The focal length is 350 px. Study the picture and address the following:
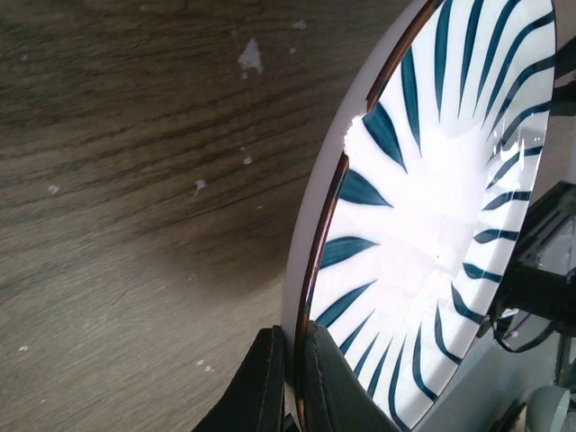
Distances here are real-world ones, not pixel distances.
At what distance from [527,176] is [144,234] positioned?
0.221 meters

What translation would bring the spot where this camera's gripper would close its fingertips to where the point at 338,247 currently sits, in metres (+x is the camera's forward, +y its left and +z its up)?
(0.013, -0.014, 0.026)

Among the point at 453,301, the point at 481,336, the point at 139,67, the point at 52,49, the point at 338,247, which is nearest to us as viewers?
the point at 338,247

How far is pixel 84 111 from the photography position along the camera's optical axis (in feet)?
0.507

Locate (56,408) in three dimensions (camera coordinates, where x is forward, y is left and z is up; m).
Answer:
(0.170, 0.115, -0.092)

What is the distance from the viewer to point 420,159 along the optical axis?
128mm

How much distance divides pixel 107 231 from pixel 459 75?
166 mm

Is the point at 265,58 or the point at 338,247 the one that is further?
the point at 265,58

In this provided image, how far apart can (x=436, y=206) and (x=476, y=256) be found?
80 mm

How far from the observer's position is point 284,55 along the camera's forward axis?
21.3cm

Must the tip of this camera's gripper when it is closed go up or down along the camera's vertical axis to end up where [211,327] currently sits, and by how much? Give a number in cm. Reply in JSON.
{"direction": "down", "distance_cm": 3.2}

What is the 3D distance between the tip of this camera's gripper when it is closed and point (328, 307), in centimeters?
2.2

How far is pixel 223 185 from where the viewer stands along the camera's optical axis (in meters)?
0.204

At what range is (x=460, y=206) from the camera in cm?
17.4

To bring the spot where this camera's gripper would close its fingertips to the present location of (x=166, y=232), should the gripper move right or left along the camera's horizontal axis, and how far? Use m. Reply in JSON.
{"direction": "left", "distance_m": 0.067}

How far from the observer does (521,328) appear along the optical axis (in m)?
0.572

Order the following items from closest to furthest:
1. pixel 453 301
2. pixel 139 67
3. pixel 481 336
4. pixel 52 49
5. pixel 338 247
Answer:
1. pixel 338 247
2. pixel 52 49
3. pixel 139 67
4. pixel 453 301
5. pixel 481 336

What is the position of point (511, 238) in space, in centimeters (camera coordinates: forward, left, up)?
(22.1, -13.9, -1.2)

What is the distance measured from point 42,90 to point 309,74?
5.77 inches

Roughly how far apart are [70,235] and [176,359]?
0.094 meters

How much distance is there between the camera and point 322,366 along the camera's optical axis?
6.8 centimetres

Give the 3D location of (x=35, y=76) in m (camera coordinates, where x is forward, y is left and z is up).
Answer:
(0.142, 0.104, 0.058)

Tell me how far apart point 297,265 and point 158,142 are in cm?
12.7

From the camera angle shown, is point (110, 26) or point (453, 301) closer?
point (110, 26)

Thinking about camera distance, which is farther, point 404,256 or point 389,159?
point 404,256

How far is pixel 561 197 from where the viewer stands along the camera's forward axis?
61.3 cm

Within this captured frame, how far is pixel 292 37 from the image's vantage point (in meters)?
0.214
